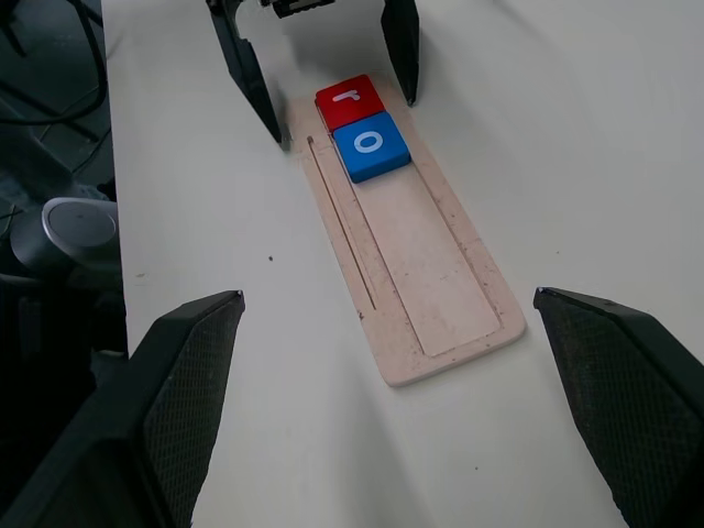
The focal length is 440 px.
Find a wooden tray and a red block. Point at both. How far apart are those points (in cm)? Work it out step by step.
Wooden tray: at (436, 305), depth: about 17.6 cm
Red block: at (350, 101), depth: about 23.3 cm
Gap in the image plane: about 11.0 cm
Depth gap = 23.3 - 17.6 = 5.7 cm
Distance = sqrt(gap in the image plane^2 + depth gap^2) = sqrt(11.0^2 + 5.7^2) = 12.4 cm
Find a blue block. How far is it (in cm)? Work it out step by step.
Pixel: (372, 147)
Edge pixels: (342, 158), (400, 136)
Apparent size = sqrt((400 - 342)^2 + (158 - 136)^2) = 62 px
Physical size: about 3.1 cm
Distance from the camera = focal length * physical size / apparent size = 440 * 3.1 / 62 = 22.0 cm
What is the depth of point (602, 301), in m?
0.085
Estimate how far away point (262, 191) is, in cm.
22.8
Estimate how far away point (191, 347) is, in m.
0.071
